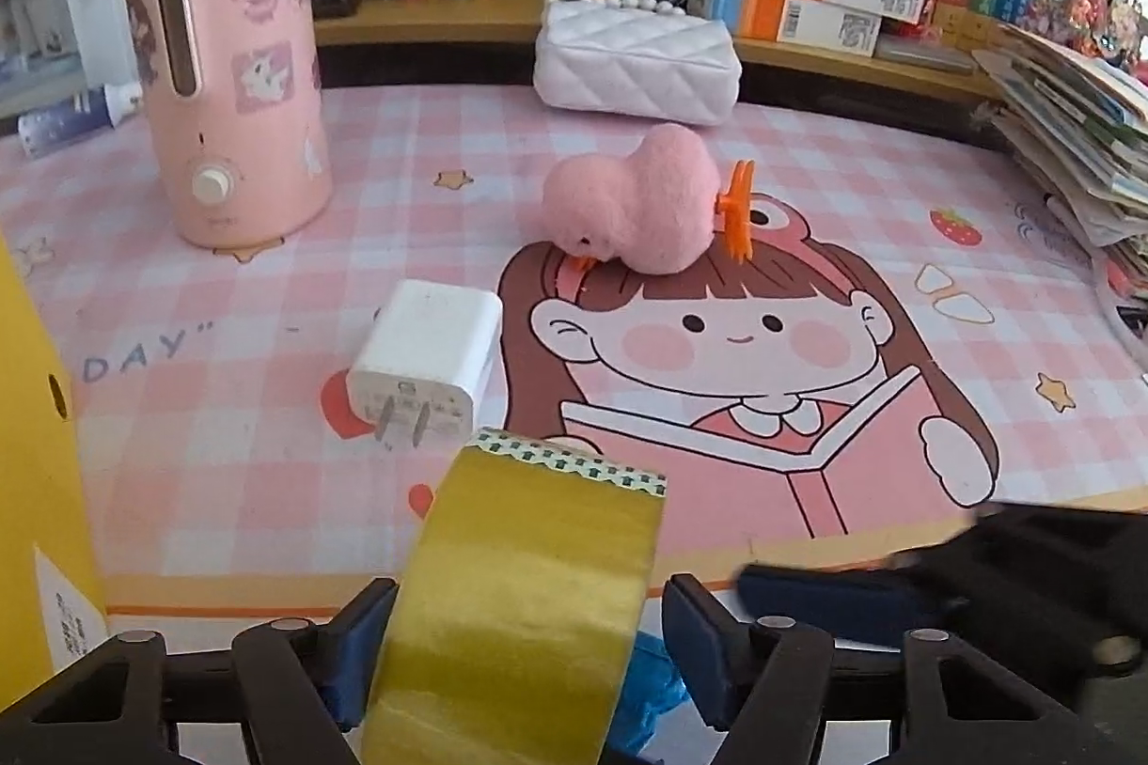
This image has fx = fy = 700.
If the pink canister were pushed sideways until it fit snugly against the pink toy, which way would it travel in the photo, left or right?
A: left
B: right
B
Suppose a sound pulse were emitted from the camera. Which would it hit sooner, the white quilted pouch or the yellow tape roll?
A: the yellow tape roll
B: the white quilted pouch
A
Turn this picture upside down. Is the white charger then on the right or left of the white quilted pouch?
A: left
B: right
B
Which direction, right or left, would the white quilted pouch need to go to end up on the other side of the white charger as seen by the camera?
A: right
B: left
B
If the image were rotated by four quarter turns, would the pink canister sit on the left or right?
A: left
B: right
A
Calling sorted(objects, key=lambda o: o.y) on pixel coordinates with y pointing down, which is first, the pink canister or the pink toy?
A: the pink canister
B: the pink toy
A
